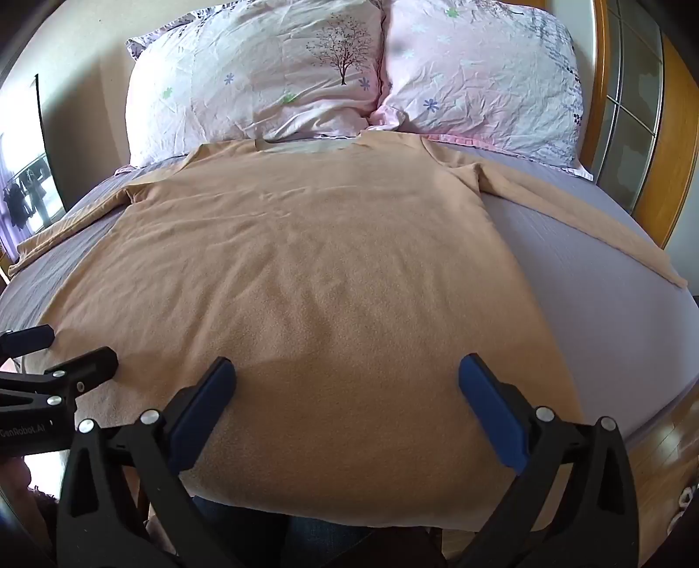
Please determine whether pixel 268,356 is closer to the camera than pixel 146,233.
Yes.

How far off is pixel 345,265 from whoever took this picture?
~16.8 cm.

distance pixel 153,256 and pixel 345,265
~16.0 cm.

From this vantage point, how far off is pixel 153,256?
~18.0 cm.

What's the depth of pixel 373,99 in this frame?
~40.5 cm.

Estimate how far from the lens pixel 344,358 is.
~12.2 cm.

